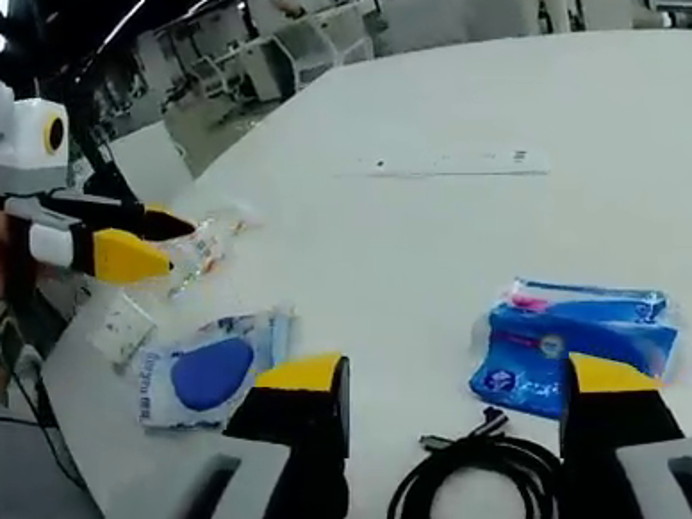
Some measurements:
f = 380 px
Q: What is the depth value of the surface at 396,346?
A: 30.2 centimeters.
Q: What's nearer the camera in this picture, the surface at 475,70 or the surface at 468,152?
A: The surface at 468,152.
Q: Using depth, how far is the surface at 468,152 from the surface at 601,116?
A: 19.8 centimeters.
Q: How far is the surface at 330,66 from where the picture was taken?
A: 228.8 centimeters.
Q: How far does the surface at 173,65 lie from the point of view of this shot?
A: 460.1 centimeters.
Q: distance camera the surface at 222,145
A: 369.8 centimeters.
Q: In this image, is the surface at 601,116 over 80 centimeters away from the camera? Reply YES or NO.
A: NO.
Q: What is the direct line distance between the surface at 222,145 and the surface at 330,66?
A: 185.8 centimeters.
